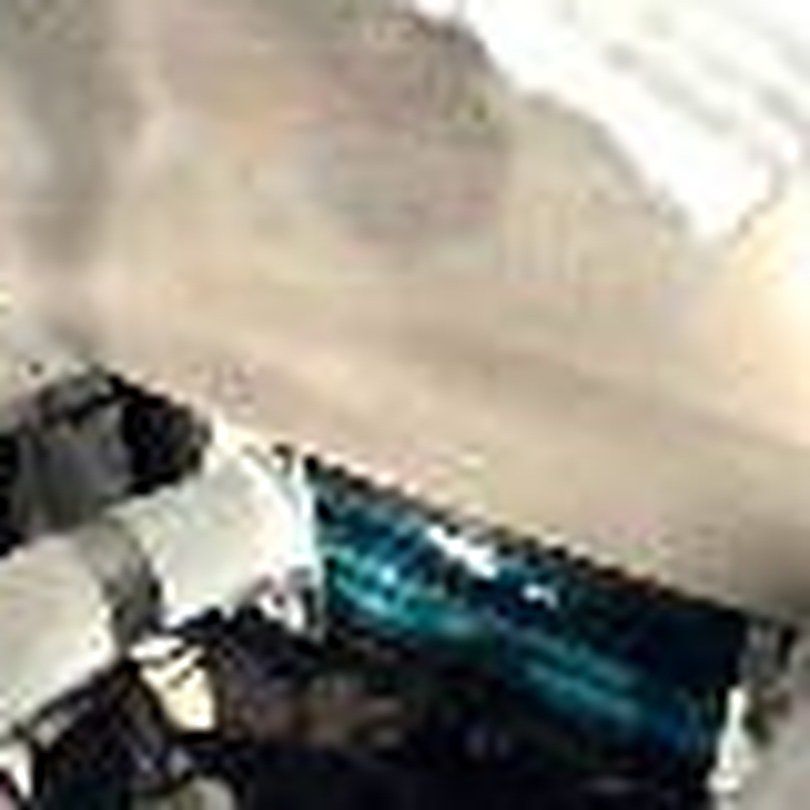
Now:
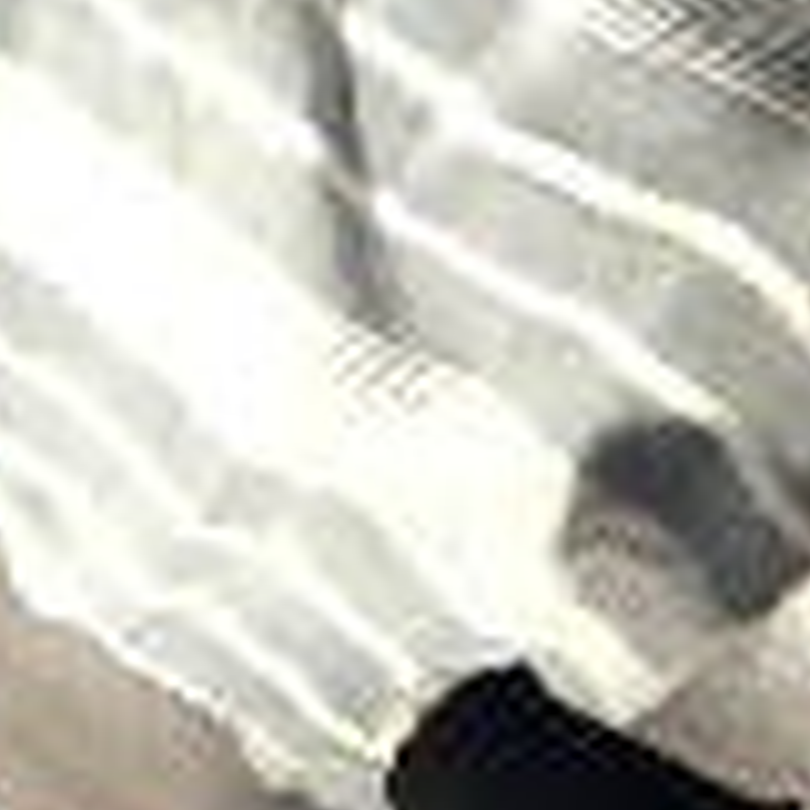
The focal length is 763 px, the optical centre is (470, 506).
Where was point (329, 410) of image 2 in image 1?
out of view
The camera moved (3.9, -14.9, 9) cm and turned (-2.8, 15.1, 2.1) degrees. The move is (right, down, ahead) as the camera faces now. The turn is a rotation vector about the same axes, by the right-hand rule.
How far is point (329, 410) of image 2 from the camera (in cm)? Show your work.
Same point in image 1: out of view, so can't triangulate
Estimated depth ≈ 8.6 cm
